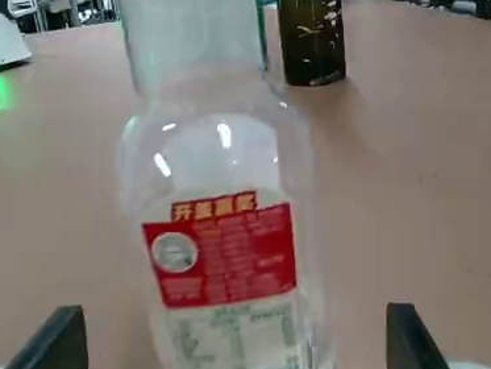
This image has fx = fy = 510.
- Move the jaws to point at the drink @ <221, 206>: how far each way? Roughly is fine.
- It needs 0 cm to the left and 4 cm up.
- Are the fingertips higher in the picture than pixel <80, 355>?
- Yes.
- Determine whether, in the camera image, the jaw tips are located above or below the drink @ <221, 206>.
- The jaw tips appear below the drink @ <221, 206> in the camera image.
